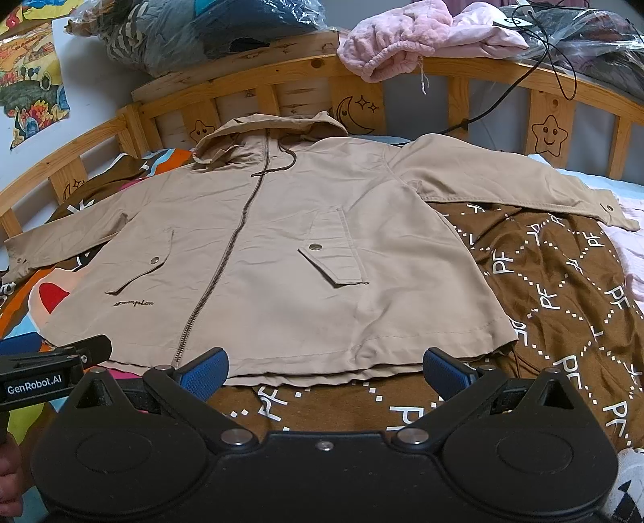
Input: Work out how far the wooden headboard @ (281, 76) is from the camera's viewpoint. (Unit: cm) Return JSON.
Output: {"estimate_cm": 59.3}
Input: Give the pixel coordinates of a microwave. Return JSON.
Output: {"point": null}
